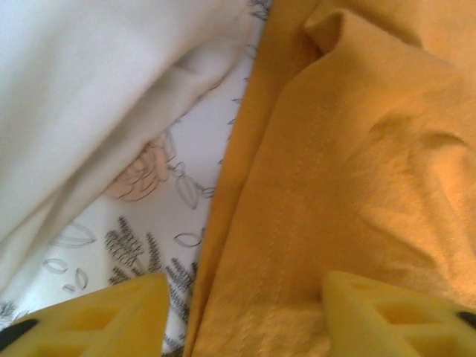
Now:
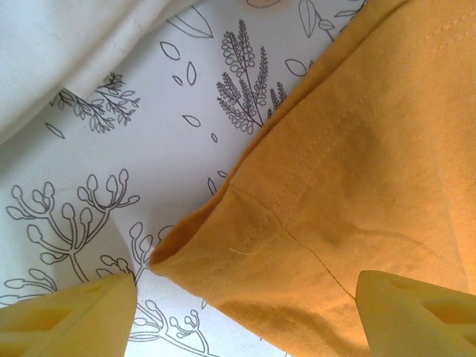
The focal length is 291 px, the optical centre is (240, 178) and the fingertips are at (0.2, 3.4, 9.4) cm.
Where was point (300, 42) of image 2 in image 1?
[186, 216]
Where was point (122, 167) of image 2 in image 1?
out of view
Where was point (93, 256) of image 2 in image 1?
out of view
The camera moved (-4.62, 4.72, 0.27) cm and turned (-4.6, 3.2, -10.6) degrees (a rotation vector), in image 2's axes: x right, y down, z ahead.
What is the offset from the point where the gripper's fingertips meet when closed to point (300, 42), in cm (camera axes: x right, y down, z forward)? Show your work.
In image 1: (186, 216)
Lens distortion: small
Without the rotation = (186, 216) rotated by (4.6, -3.2, 10.6) degrees = (165, 181)
Shift in y = 181 - 42 = 139 px
Pixels from centre = 181 - 178 = 3 px
Depth = (focal length * move down - pixels from centre * move ahead) / shift = (291 * 4.72 - 3 * 0.27) / 139 = (1373.52 - 0.81) / 139 = 1372.71 / 139 = 9.9 cm
Right of the camera = (x - centre x) * depth / focal length = (300 - 240) * 9.9 / 291 = 2.0 cm
Down from the camera = (y - centre y) * depth / focal length = (42 - 178) * 9.9 / 291 = -4.6 cm
Offset = (right, down, depth) - fingertips = (2.0, -4.6, 9.9) - (0.2, 3.4, 9.4) = (1.8, -8.0, 0.5) cm
Between the fingers? no
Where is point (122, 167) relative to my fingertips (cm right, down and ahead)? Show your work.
In image 1: out of view, so can't triangulate
Depth: about 8.8 cm
Right of the camera = (x - centre x) * depth / focal length = (122 - 240) * 8.8 / 291 = -3.6 cm
Down from the camera = (y - centre y) * depth / focal length = (167 - 178) * 8.8 / 291 = -0.3 cm
Offset = (right, down, depth) - fingertips = (-3.6, -0.3, 8.8) - (0.2, 3.4, 9.4) = (-3.8, -3.7, -0.6) cm
Between the fingers? no
